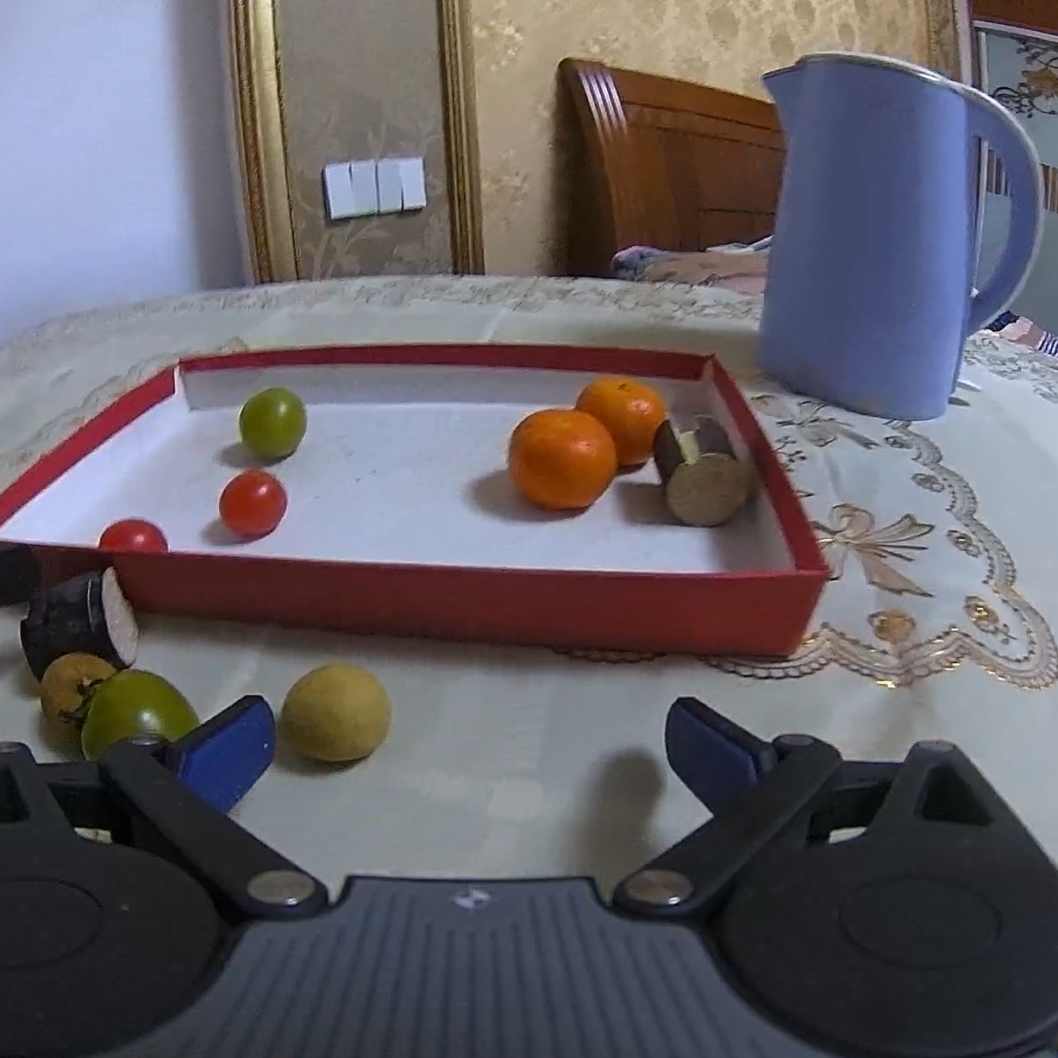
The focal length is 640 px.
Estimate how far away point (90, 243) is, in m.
0.809
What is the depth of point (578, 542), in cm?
23.9
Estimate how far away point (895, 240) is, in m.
0.289
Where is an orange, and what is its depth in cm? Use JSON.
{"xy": [562, 457], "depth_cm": 23.7}
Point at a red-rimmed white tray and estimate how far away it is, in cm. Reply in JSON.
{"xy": [409, 531], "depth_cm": 25.0}
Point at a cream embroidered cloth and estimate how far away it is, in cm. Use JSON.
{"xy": [998, 609], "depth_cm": 18.9}
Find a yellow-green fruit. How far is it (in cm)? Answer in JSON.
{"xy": [337, 714], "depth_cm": 15.5}
